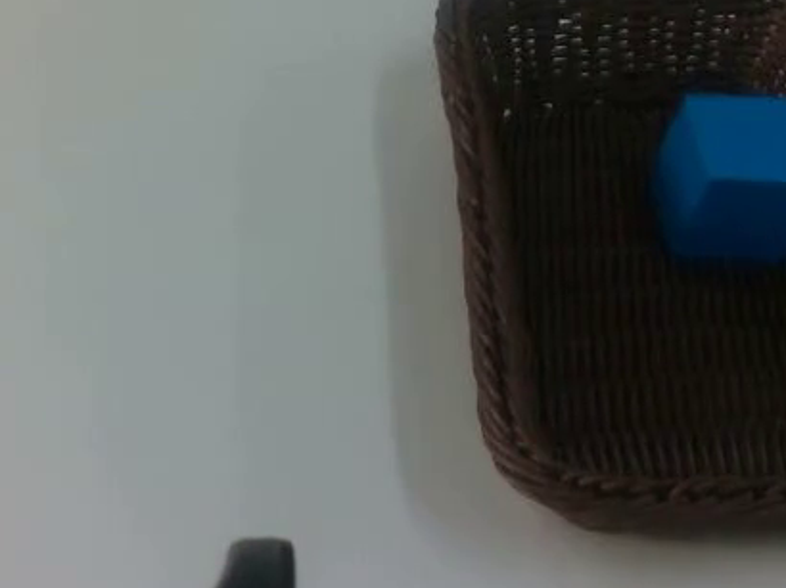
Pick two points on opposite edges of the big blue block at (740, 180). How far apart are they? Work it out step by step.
True size: about 6.8 cm
Opposite edges: (735, 259), (746, 97)
Size in the image = sqrt((746 - 735)^2 + (259 - 97)^2) = 162 px
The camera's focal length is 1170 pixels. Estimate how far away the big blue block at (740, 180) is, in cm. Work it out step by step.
Depth = focal length * true size / size in the image = 1170 * 6.8 / 162 = 49.1 cm
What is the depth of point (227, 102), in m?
0.606
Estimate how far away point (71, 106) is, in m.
0.606
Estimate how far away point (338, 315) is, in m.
0.512
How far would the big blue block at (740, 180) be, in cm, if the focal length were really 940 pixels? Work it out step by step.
Depth = focal length * true size / size in the image = 940 * 6.8 / 162 = 39.5 cm
